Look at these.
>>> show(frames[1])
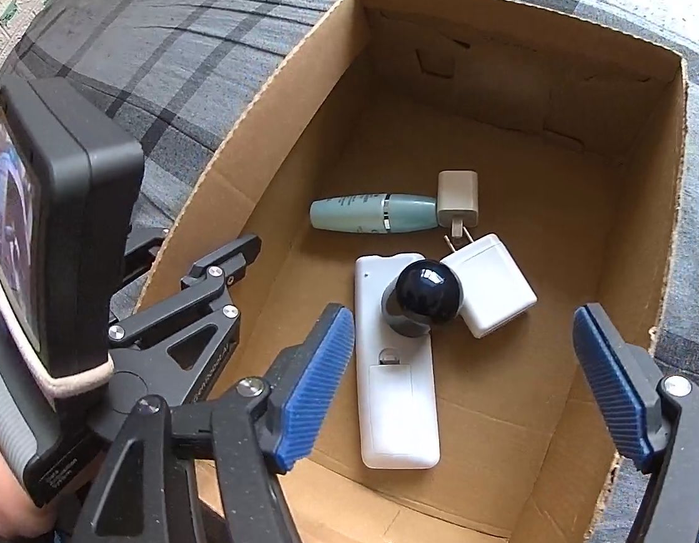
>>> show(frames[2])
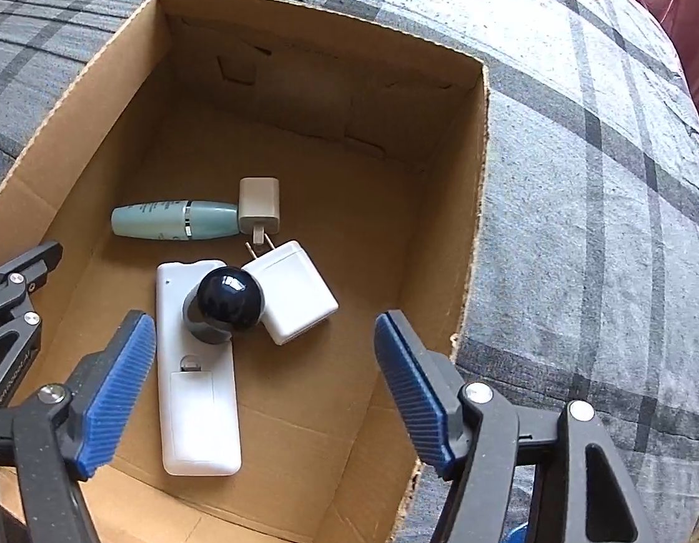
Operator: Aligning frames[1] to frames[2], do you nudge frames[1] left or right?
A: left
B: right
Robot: A: left
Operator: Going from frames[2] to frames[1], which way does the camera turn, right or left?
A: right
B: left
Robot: B: left
